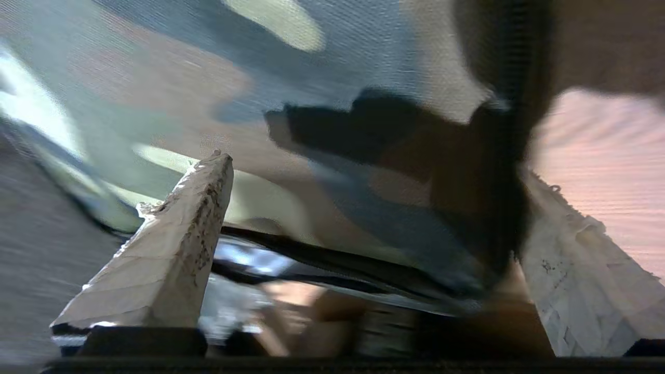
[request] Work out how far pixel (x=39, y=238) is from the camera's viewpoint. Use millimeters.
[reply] 482 millimeters.
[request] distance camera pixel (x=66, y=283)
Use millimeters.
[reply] 510 millimeters.
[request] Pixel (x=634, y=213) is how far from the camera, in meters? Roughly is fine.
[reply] 0.27 meters.
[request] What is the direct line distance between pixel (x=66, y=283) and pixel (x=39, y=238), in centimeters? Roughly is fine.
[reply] 8 centimeters.
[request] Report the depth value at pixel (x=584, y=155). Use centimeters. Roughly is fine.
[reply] 26 centimeters.
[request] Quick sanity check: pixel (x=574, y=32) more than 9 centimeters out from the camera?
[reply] Yes.
